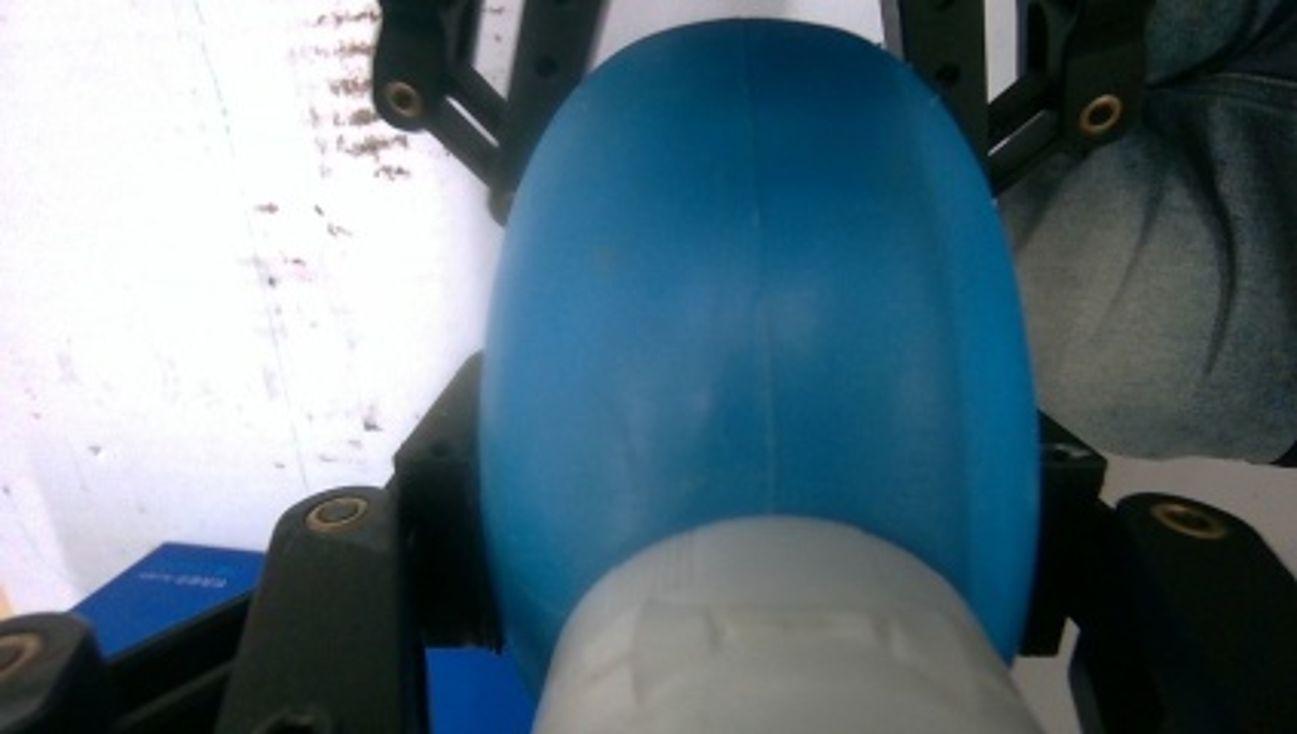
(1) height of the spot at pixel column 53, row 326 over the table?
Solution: It's 0.0 centimeters up.
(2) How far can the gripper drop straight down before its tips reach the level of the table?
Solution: I'd estimate 15.6 centimeters.
